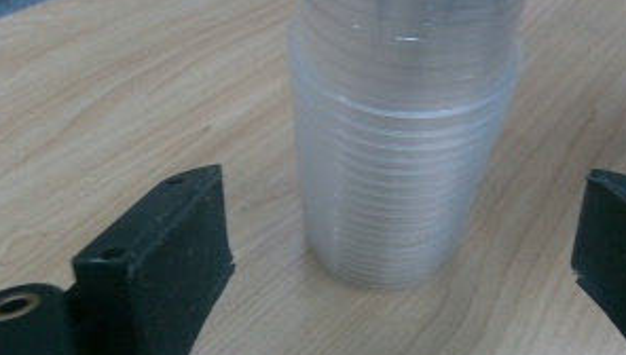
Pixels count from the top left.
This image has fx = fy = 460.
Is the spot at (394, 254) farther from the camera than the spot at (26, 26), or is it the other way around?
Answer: the spot at (26, 26)
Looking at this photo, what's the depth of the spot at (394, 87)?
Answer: 11.7 cm
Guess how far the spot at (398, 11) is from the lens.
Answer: 10.5 cm
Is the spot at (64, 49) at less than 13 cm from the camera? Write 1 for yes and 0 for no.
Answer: 0
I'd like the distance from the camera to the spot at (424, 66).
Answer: 11.3 cm
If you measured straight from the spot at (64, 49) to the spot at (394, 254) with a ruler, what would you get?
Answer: 26.2 cm
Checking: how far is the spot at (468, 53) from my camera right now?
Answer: 11.5 cm
